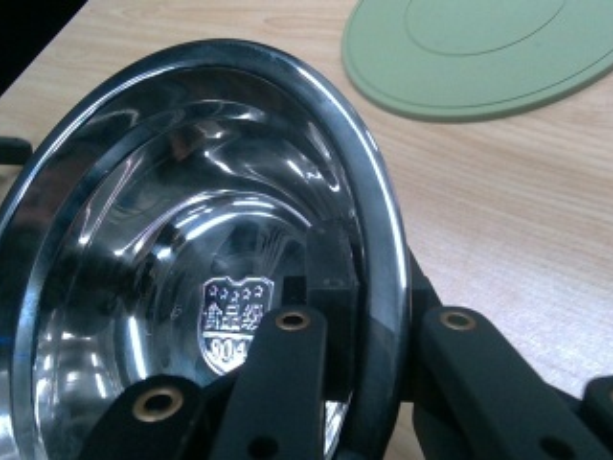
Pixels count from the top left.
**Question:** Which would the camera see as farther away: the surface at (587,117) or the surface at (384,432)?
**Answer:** surface at (587,117)

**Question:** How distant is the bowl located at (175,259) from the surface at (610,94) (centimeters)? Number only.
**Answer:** 19.4

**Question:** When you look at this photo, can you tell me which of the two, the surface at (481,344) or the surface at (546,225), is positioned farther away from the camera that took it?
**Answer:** surface at (546,225)

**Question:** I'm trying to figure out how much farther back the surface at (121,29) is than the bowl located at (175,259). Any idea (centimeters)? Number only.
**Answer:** 24.7

